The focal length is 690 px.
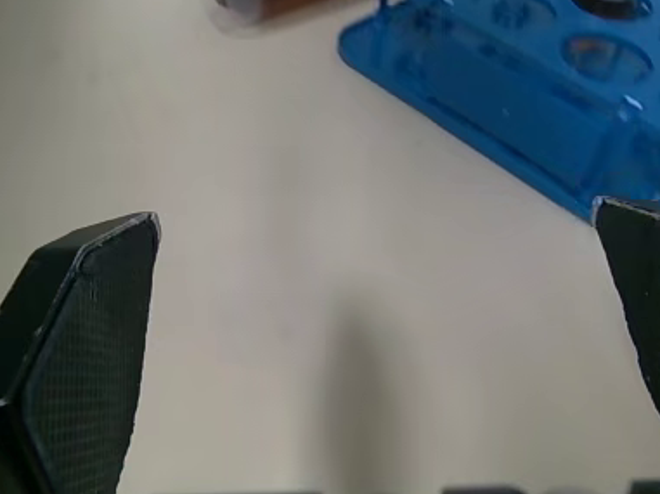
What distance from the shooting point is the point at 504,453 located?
6.60 inches

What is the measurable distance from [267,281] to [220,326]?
0.020 meters

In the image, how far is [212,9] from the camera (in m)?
0.291

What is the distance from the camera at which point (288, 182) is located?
0.225 m

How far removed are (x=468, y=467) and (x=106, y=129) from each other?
163mm

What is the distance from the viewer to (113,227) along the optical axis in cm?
8.9

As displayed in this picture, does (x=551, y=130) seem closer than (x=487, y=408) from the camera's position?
No

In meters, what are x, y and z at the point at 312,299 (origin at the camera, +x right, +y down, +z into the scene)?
(-0.005, 0.015, 0.194)

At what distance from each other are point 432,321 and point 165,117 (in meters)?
0.122

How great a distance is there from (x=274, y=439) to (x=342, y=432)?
0.65 inches

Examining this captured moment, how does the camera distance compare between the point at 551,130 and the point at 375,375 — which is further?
the point at 551,130

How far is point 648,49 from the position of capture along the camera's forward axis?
0.216 meters

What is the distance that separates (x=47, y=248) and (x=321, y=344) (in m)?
0.113

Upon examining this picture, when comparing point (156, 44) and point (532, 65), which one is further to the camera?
point (156, 44)

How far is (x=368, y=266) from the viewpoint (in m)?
0.203

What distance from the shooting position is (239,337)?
0.602 ft

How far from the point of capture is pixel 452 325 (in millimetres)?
192

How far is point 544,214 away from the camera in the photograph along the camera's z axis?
0.226 m

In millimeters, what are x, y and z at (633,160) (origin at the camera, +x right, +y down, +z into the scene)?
(93, -27, 210)

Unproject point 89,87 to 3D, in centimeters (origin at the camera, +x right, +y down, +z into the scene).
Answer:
(-9.0, -6.0, 25.1)

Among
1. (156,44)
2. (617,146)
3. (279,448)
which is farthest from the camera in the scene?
(156,44)

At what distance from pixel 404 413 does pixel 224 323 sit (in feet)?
0.175

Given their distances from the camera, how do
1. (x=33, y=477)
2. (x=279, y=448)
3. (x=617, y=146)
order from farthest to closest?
(x=617, y=146) > (x=279, y=448) > (x=33, y=477)
